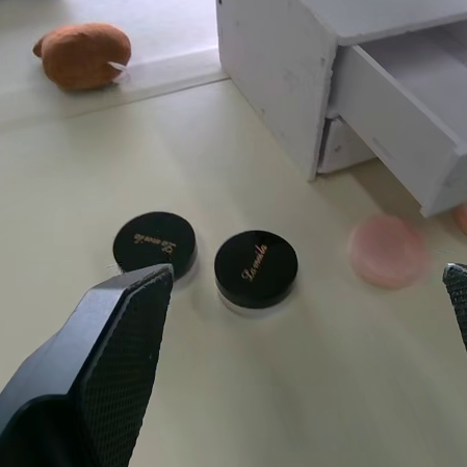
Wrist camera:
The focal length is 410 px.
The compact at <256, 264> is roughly 53 millimeters across.
